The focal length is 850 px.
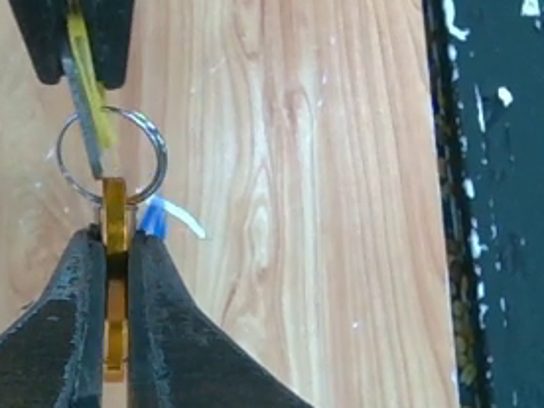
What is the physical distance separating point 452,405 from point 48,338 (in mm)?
284

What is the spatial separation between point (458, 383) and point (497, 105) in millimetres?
115

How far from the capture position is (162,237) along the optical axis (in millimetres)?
346

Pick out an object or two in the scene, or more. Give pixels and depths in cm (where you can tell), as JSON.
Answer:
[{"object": "yellow-headed key", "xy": [81, 89], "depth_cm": 14.5}, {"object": "keyring", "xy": [113, 209]}]

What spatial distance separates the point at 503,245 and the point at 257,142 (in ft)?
0.352

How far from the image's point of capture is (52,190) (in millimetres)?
346

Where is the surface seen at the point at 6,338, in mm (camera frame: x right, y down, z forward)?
(-30, 15, 94)

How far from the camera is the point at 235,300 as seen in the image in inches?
13.75

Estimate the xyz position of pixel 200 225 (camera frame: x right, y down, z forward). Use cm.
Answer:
(-3.1, 0.9, 35.2)

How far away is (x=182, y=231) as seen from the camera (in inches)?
13.81

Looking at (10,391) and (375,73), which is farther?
(375,73)

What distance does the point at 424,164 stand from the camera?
14.45 inches

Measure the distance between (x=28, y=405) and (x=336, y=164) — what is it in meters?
0.293

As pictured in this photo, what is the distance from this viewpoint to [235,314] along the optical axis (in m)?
0.349

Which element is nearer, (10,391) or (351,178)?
(10,391)

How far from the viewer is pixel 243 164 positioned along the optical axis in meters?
0.358

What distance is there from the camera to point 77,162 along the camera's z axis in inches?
13.76
